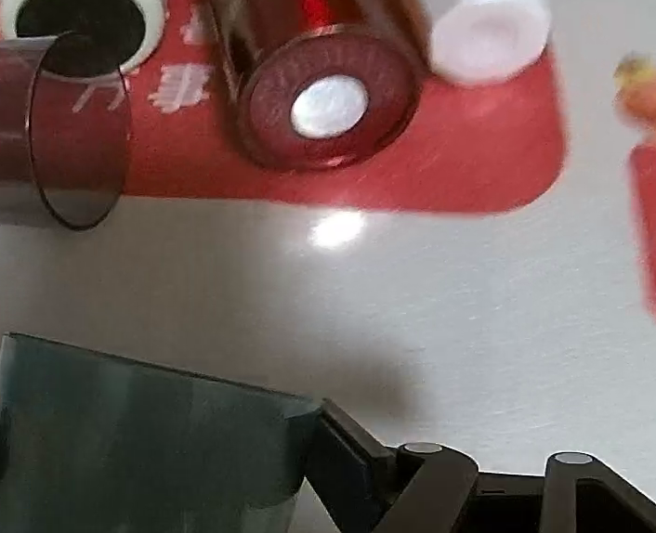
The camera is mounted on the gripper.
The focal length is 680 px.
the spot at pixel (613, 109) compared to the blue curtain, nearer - no blue curtain in view
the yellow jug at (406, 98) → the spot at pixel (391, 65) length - not in the image
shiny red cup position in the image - (292, 3)
